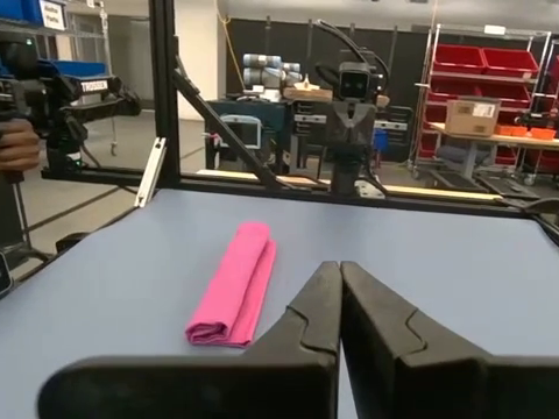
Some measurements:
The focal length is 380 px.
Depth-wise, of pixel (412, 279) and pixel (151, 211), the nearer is pixel (412, 279).
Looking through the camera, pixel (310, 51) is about 3641 mm away.
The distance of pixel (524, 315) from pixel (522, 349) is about 64 mm.
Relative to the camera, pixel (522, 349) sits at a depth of 360 mm.
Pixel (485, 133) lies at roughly 2306 mm from the camera.
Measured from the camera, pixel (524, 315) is 409 mm away.
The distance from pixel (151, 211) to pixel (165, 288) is 238 mm.
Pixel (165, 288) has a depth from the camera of 441 mm.
